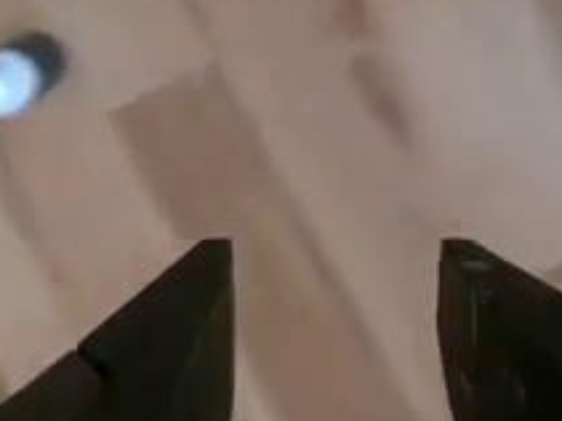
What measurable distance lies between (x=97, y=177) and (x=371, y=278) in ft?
0.309

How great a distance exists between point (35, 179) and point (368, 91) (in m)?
0.113

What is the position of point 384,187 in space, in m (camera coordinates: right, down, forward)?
(0.032, -0.007, 0.269)

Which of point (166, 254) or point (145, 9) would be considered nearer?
point (145, 9)

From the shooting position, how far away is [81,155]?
277 millimetres

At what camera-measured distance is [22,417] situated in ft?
0.213

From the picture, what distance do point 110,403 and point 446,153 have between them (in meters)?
0.208

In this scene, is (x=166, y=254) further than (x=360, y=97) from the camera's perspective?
Yes

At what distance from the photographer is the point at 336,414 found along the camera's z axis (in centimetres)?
30.3

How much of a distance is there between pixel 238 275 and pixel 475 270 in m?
0.194

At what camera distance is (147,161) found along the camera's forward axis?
0.275 meters

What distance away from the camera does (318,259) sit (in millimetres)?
281

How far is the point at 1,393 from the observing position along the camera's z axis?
0.318 m

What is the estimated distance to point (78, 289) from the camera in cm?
29.6

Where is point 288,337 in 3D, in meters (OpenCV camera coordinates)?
(0.002, 0.042, 0.294)

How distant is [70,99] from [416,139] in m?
0.109

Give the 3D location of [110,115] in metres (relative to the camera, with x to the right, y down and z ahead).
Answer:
(-0.054, -0.030, 0.270)

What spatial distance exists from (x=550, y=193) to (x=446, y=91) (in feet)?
0.146

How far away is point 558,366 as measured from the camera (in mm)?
73

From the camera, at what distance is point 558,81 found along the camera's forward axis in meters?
0.250
